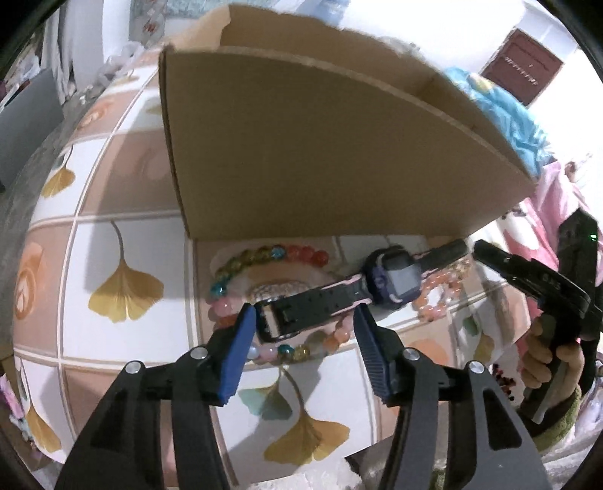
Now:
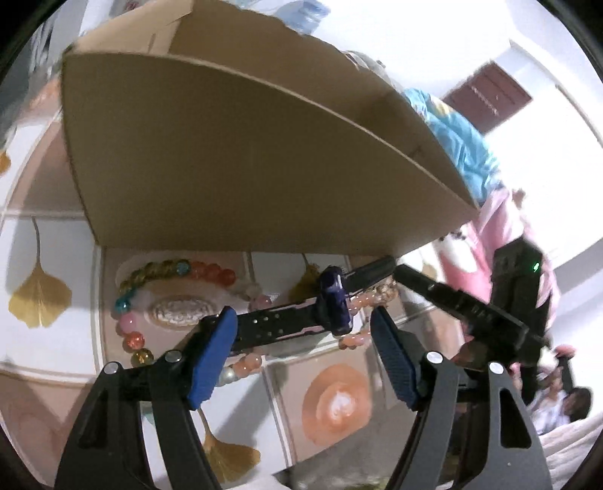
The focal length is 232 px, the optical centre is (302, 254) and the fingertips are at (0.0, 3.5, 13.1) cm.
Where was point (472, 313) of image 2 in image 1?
[543, 282]
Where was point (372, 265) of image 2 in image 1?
[448, 243]
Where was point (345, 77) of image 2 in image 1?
[390, 64]
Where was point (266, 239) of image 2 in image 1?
[350, 224]
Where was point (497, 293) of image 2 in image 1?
[562, 267]
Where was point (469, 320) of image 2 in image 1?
[536, 295]
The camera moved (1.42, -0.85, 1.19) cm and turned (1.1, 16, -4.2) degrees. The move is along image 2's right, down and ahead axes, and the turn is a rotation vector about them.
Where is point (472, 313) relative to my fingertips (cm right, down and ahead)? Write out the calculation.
Same point in image 1: (543, 282)
Lens distortion: too large to triangulate
Estimated depth ~ 12.6 cm
Right of the camera ~ 11.8 cm
Down from the camera ~ 4.1 cm
Offset = (right, down, depth) - fingertips = (11.8, 4.1, 12.6) - (0.0, 3.5, 13.1) = (11.8, 0.6, -0.5) cm
Between the fingers? no
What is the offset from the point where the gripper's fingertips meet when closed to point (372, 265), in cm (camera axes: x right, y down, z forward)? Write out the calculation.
Same point in image 1: (448, 243)
Lens distortion: too large to triangulate
Estimated depth ~ 20.1 cm
Right of the camera ~ 6.3 cm
Down from the camera ~ 1.0 cm
Offset = (right, down, depth) - fingertips = (6.3, 1.0, 20.1) - (0.0, 3.5, 13.1) = (6.3, -2.5, 7.0) cm
Between the fingers? no
